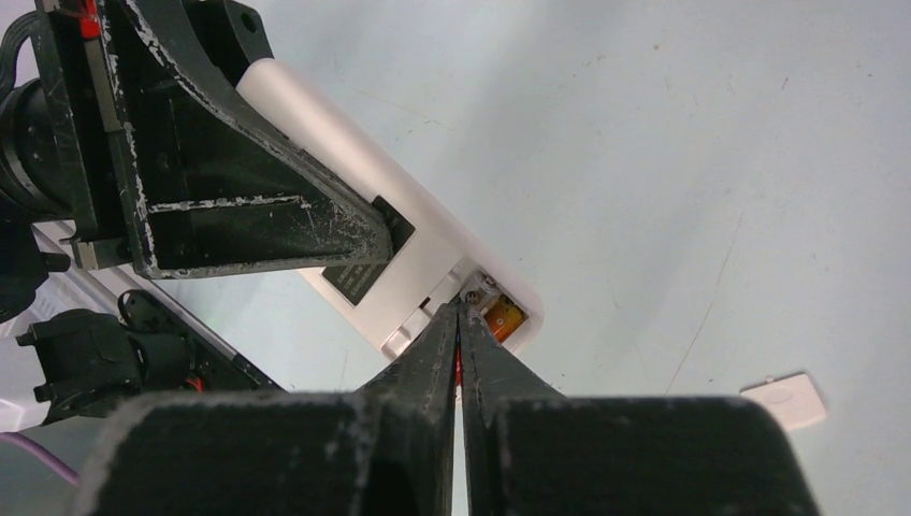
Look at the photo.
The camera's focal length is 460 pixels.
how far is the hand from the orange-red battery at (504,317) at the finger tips approx. 0.015 meters
